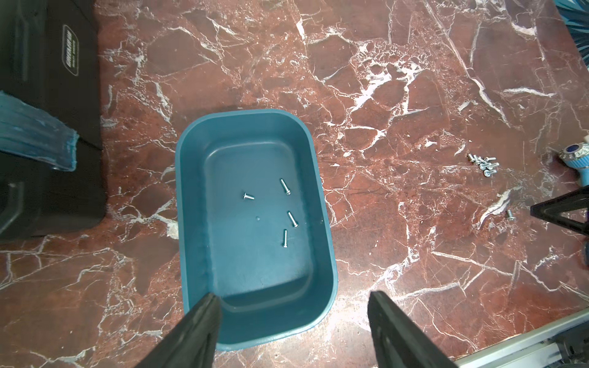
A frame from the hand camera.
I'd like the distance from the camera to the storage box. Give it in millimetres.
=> about 281 mm
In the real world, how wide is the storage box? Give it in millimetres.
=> about 166 mm
